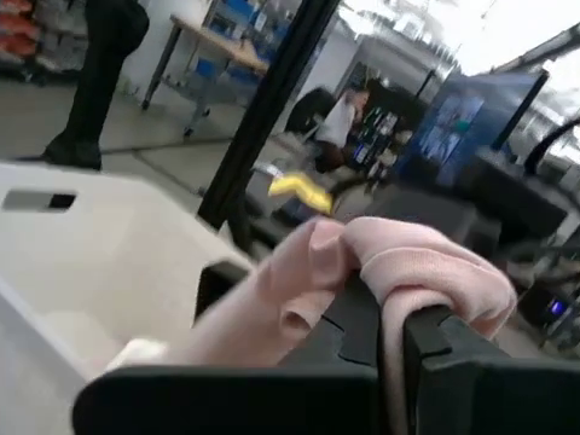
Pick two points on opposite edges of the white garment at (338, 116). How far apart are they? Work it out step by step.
Real size: about 53.5 cm
Opposite edges: (329, 142), (345, 97)
Size in pixels = sqrt((345 - 329)^2 + (142 - 97)^2) = 48 px
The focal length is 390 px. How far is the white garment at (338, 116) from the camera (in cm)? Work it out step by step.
Distance from the camera = focal length * real size / size in pixels = 390 * 53.5 / 48 = 434.7 cm
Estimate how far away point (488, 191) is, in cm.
21.3
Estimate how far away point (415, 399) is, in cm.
6.6
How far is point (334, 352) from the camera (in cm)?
6.2
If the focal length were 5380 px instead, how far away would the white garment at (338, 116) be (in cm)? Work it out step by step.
Distance from the camera = focal length * real size / size in pixels = 5380 * 53.5 / 48 = 5996.5 cm
